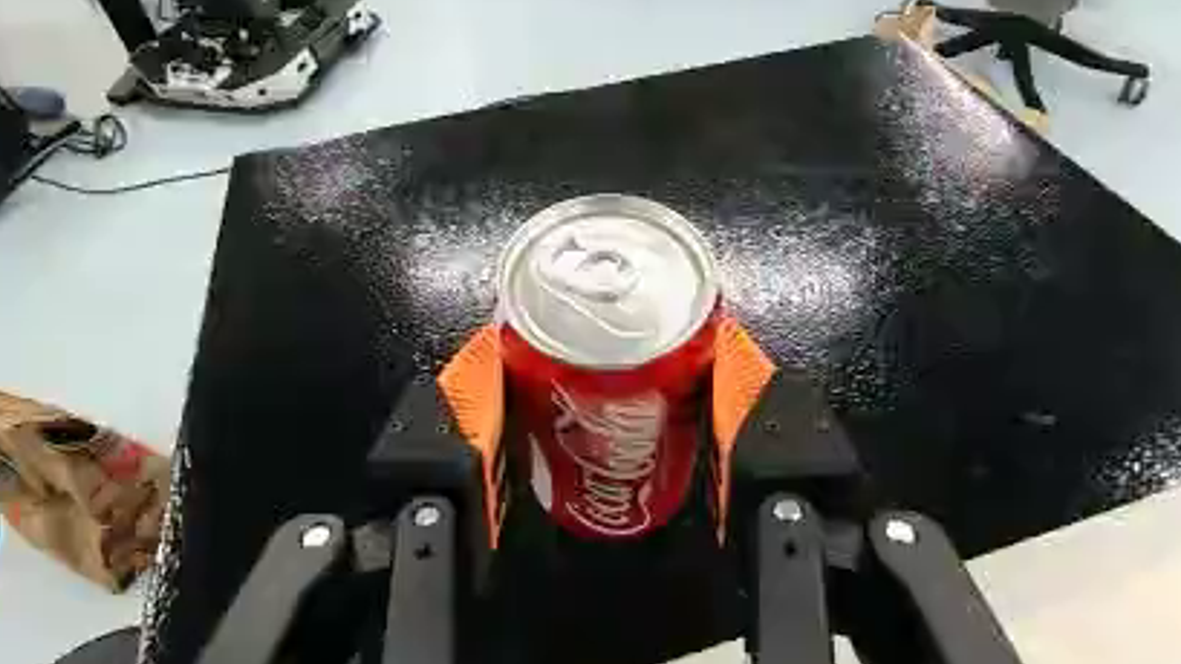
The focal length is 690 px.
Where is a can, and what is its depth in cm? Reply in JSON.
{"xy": [610, 290], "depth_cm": 16.2}
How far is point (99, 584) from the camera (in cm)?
100.8
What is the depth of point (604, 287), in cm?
16.3
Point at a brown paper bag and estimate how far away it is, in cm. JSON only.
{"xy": [76, 489], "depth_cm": 89.4}
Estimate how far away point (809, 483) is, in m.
0.131
